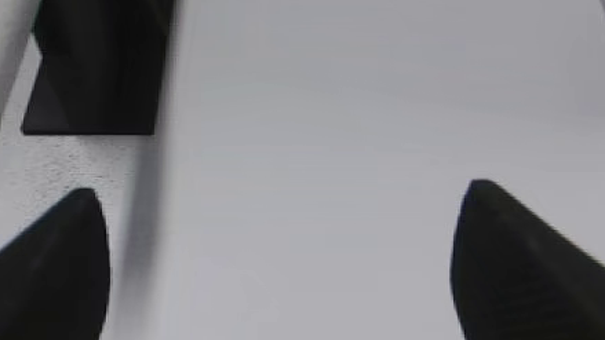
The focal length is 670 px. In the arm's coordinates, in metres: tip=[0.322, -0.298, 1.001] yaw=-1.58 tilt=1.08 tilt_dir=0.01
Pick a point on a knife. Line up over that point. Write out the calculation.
Knife: at (4, 28)
Where the gripper would land: below the image
Gap right in the image ≈ -0.110 m
Gap up in the image ≈ 0.133 m
Image right, in the arm's axes = (cos(yaw), sin(yaw)) = (cos(-1.58), sin(-1.58)) = (-0.009, -1.000)
Image up, in the arm's axes = (-sin(yaw), cos(yaw)) = (1.000, -0.009)
Move = gap right × image right + gap up × image up = -0.110 × (-0.009, -1.000) + 0.133 × (1.000, -0.009) = (0.134, 0.109) m
New position = tip + move = (0.322, -0.298) + (0.134, 0.109) = (0.456, -0.189) m
Distance to move = √(0.134² + 0.109²) = 0.173 m
Lined up before moving (within 0.02 m)? 0.173 ≥ 0.02, so no
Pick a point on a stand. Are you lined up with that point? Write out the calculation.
Stand: at (104, 2)
Where the gripper would land: below the image
Gap right in the image ≈ -0.107 m
Gap up in the image ≈ 0.235 m
Image right, in the arm's axes = (cos(yaw), sin(yaw)) = (cos(-1.58), sin(-1.58)) = (-0.009, -1.000)
Image up, in the arm's axes = (-sin(yaw), cos(yaw)) = (1.000, -0.009)
Move = gap right × image right + gap up × image up = -0.107 × (-0.009, -1.000) + 0.235 × (1.000, -0.009) = (0.236, 0.105) m
New position = tip + move = (0.322, -0.298) + (0.236, 0.105) = (0.558, -0.193) m
Distance to move = √(0.236² + 0.105²) = 0.258 m
Lined up (within 0.02 m)? 0.258 ≥ 0.02, so no
